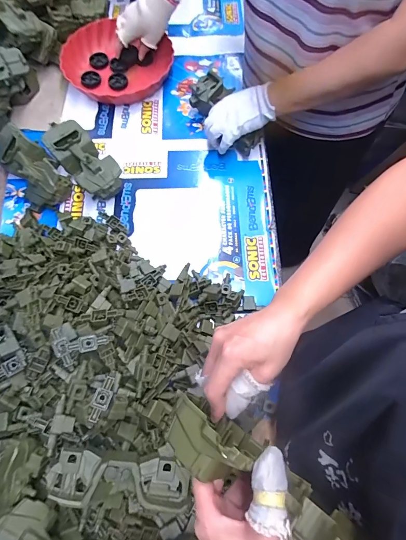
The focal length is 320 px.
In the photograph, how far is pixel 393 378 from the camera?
7.92 inches

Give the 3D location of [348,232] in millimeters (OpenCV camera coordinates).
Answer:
(142, -36, 310)

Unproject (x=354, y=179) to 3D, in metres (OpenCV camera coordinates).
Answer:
(0.632, -0.381, 1.327)

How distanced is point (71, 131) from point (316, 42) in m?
0.450

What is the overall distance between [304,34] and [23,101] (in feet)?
1.924

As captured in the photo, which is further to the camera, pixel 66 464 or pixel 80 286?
pixel 80 286

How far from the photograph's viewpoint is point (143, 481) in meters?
0.389

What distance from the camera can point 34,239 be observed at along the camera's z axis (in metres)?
0.535

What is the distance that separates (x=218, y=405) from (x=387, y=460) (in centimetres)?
12.8

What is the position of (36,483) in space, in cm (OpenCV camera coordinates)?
(-21.1, 27.1, 40.2)

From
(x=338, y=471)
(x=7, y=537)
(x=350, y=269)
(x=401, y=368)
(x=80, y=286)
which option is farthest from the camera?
(x=80, y=286)

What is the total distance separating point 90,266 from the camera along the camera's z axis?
0.531 m

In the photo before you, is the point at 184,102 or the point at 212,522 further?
the point at 184,102

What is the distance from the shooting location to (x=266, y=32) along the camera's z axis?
0.528m

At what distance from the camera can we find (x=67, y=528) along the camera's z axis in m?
0.403

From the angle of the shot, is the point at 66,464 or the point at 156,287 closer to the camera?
the point at 66,464

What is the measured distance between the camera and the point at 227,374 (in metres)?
0.272

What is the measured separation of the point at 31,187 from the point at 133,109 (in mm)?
293

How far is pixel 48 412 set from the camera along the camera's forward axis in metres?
0.422

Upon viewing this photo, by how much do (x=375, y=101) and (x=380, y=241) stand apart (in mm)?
412

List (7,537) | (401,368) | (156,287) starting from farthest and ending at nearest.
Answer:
1. (156,287)
2. (7,537)
3. (401,368)

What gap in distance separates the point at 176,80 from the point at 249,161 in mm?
284

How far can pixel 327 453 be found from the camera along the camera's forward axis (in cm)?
27.5
